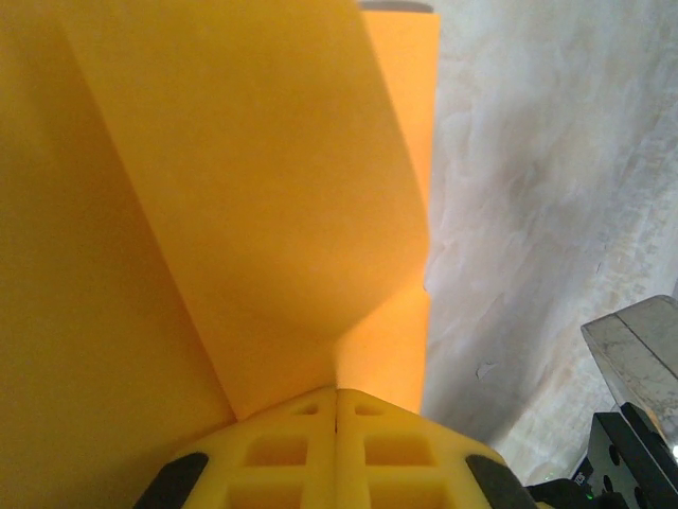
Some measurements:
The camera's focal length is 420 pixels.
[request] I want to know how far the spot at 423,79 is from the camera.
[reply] The spot at 423,79 sits about 0.083 m away.
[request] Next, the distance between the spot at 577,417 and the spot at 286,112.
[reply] Roughly 0.333 m.
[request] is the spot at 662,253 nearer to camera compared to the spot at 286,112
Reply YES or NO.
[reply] NO.
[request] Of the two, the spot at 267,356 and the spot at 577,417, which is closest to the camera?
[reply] The spot at 267,356 sits closer.
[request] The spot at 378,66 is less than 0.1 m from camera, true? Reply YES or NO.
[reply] YES.
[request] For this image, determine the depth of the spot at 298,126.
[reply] It's about 0.067 m away.
